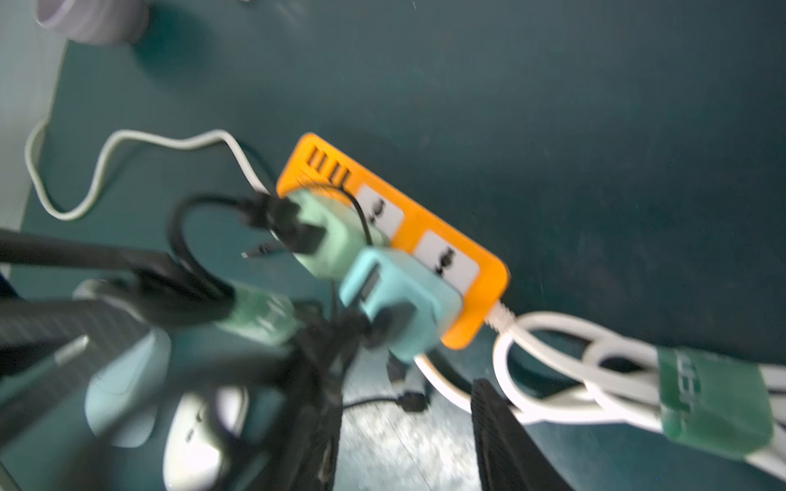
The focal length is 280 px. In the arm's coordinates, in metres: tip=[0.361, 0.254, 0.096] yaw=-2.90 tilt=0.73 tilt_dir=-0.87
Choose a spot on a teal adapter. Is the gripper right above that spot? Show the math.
Teal adapter: at (323, 212)
Going straight down, the gripper lands at: (453, 350)
Offset right in the picture ≈ -0.041 m
Offset up in the picture ≈ 0.067 m
Picture right, in the arm's axes = (cos(yaw), sin(yaw)) = (cos(-2.90), sin(-2.90)) = (-0.971, -0.239)
Picture up, in the arm's axes = (-sin(yaw), cos(yaw)) = (0.239, -0.971)
Move = offset right * picture right + offset up * picture up = -0.041 * (-0.971, -0.239) + 0.067 * (0.239, -0.971) = (0.056, -0.055) m
Goal = tip + move = (0.361, 0.254) + (0.056, -0.055) = (0.417, 0.199) m
Length of the move = sqrt(0.056^2 + (-0.055)^2) = 0.078 m
Lined up (within 0.02 m)? 0.078 >= 0.02, so no
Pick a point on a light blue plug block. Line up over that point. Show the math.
Light blue plug block: at (407, 282)
Going straight down, the gripper lands at: (453, 350)
Offset right in the picture ≈ 0.001 m
Offset up in the picture ≈ 0.037 m
Picture right, in the arm's axes = (cos(yaw), sin(yaw)) = (cos(-2.90), sin(-2.90)) = (-0.971, -0.239)
Picture up, in the arm's axes = (-sin(yaw), cos(yaw)) = (0.239, -0.971)
Move = offset right * picture right + offset up * picture up = 0.001 * (-0.971, -0.239) + 0.037 * (0.239, -0.971) = (0.008, -0.036) m
Goal = tip + move = (0.361, 0.254) + (0.008, -0.036) = (0.369, 0.218) m
Length of the move = sqrt(0.008^2 + (-0.036)^2) = 0.037 m
Lined up already (within 0.02 m)? 0.037 >= 0.02, so no
